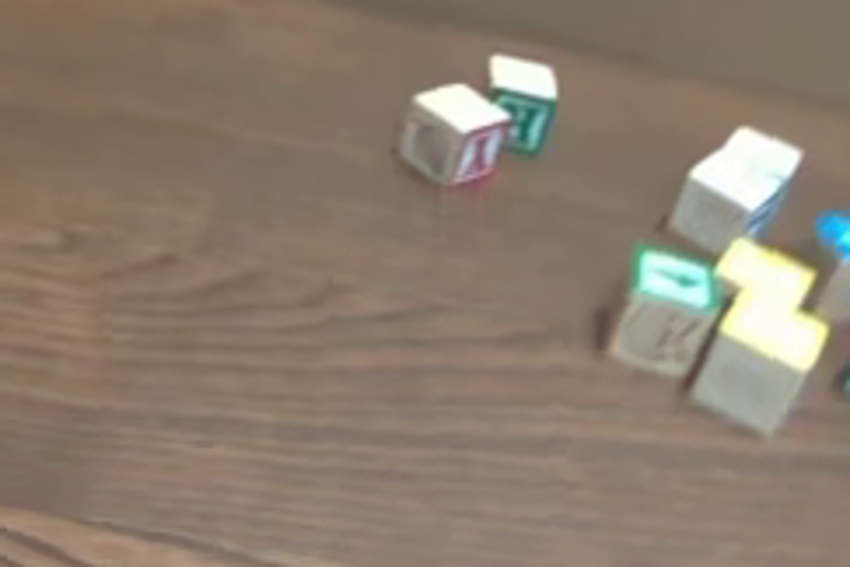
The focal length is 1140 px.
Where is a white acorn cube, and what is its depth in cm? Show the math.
Pixel: (662, 327)
Edge pixels: (652, 368), (683, 261)
Size in the image = √((683 - 652)² + (368 - 261)²) = 111 px
Real size ≈ 3.9 cm
Depth = focal length × real size / size in the image = 1140 × 3.9 / 111 = 40.1 cm
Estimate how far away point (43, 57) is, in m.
0.502
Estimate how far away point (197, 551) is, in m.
0.295
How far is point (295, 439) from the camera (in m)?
0.336
